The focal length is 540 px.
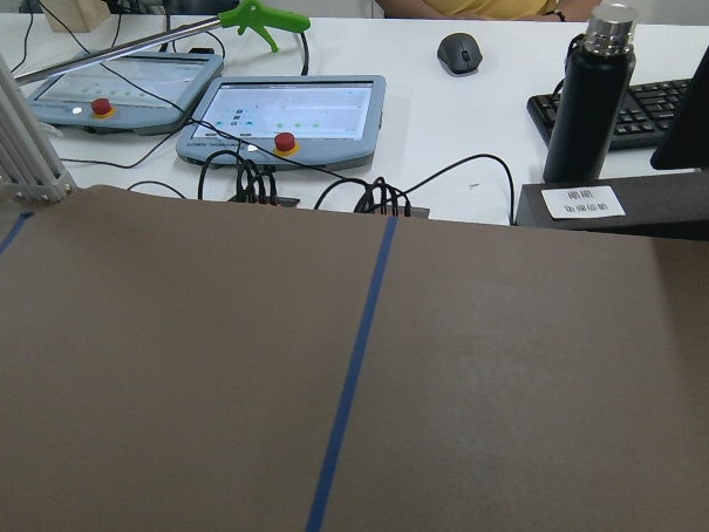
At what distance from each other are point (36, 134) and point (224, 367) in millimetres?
329

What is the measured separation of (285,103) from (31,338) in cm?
52.2

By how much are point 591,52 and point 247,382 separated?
0.50m

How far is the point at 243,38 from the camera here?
1077 mm

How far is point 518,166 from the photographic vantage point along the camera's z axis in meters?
0.76

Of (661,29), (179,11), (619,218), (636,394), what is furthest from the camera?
(179,11)

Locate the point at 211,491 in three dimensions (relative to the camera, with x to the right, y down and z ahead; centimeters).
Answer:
(-10.2, 16.0, 38.9)

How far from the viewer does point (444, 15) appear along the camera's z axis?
1253mm

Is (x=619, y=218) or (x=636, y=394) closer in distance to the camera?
(x=636, y=394)

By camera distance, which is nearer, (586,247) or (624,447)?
(624,447)

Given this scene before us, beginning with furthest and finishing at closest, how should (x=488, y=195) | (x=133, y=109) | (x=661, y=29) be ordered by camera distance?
(x=661, y=29)
(x=133, y=109)
(x=488, y=195)

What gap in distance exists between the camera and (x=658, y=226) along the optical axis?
0.57 metres

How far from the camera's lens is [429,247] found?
52.8cm

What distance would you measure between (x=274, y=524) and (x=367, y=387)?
119 mm

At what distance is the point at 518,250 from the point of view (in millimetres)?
518

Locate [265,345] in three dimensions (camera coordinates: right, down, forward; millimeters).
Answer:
(-76, 68, 468)

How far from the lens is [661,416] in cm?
39.9

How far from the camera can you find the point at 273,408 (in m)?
0.43

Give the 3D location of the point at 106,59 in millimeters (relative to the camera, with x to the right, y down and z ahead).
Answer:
(-437, -365, 955)

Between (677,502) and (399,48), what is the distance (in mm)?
873

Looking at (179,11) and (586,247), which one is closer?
(586,247)

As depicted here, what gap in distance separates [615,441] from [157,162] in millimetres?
715

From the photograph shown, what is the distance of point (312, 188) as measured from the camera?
2.465ft
